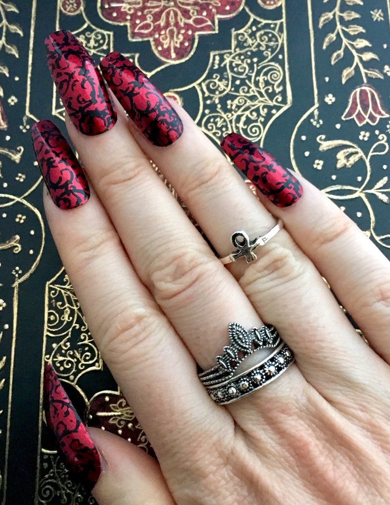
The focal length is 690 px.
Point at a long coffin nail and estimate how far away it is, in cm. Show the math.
Pixel: (69, 432)
Edge pixels: (45, 367), (93, 487)
Apparent span = sqrt((93 - 45)^2 + (487 - 367)^2) = 129 px
Physical span ≈ 2.7 cm
Distance from the camera = focal length * physical span / apparent span = 690 * 2.7 / 129 = 14.4 cm
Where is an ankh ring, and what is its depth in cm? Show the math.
Pixel: (249, 244)
Edge pixels: (220, 260), (282, 224)
Apparent span = sqrt((282 - 220)^2 + (260 - 224)^2) = 72 px
Physical span ≈ 1.5 cm
Distance from the camera = focal length * physical span / apparent span = 690 * 1.5 / 72 = 14.4 cm
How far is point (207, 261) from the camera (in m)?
0.150
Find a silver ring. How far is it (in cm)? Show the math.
Pixel: (251, 371)
Edge pixels: (208, 392), (280, 337)
Apparent span = sqrt((280 - 208)^2 + (392 - 337)^2) = 91 px
Physical span ≈ 1.8 cm
Distance from the camera = focal length * physical span / apparent span = 690 * 1.8 / 91 = 13.6 cm
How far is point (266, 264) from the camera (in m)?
0.149
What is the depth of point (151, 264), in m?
0.151
